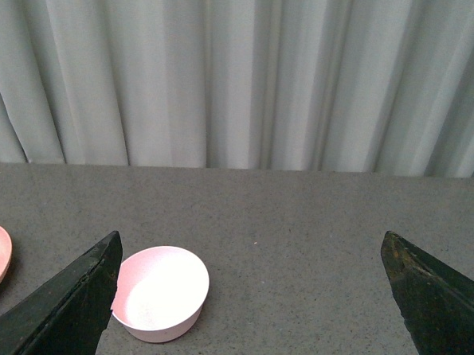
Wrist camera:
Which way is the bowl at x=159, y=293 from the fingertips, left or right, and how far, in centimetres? 8.9 cm to the left.
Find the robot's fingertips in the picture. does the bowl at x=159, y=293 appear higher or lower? Lower.
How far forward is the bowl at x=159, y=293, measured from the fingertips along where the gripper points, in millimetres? 206 mm.
